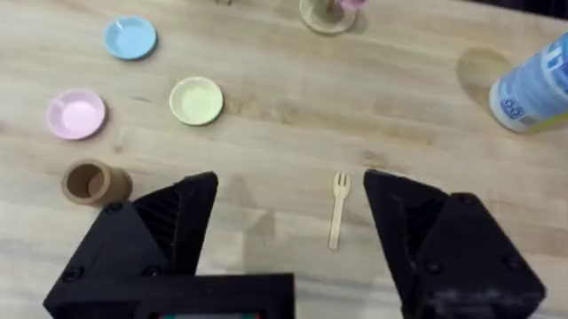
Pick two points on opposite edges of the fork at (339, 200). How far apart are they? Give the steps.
Actual size ≈ 11.1 cm
Opposite edges: (336, 248), (342, 172)
Size in the image = sqrt((342 - 336)^2 + (248 - 172)^2) = 76 px
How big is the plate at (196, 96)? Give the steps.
Actual size ≈ 7.9 cm
Opposite edges: (169, 101), (223, 101)
Size in the image = 223 - 169 = 54 px
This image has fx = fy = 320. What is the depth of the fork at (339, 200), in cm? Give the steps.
Depth = focal length * actual size / size in the image = 320 * 11.1 / 76 = 46.7 cm
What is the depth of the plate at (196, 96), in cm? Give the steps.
Depth = focal length * actual size / size in the image = 320 * 7.9 / 54 = 46.8 cm
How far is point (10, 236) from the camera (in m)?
0.427
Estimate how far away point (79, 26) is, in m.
0.520
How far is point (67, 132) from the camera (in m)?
0.463
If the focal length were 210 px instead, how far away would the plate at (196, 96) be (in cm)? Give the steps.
Depth = focal length * actual size / size in the image = 210 * 7.9 / 54 = 30.7 cm
